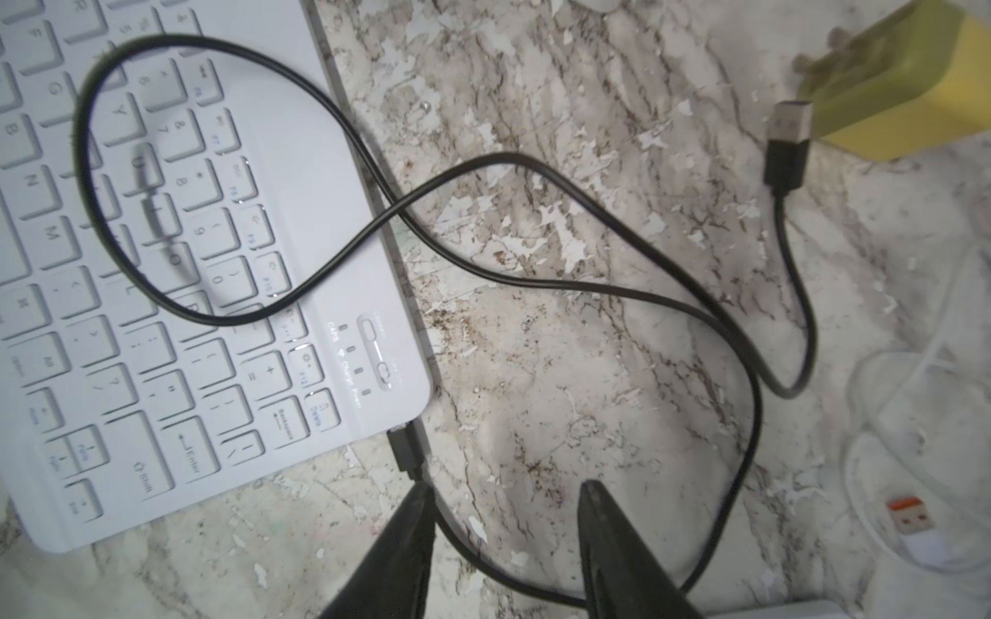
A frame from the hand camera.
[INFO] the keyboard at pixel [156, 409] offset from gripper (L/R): 125 mm left
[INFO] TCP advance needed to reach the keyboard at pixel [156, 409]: 33 mm
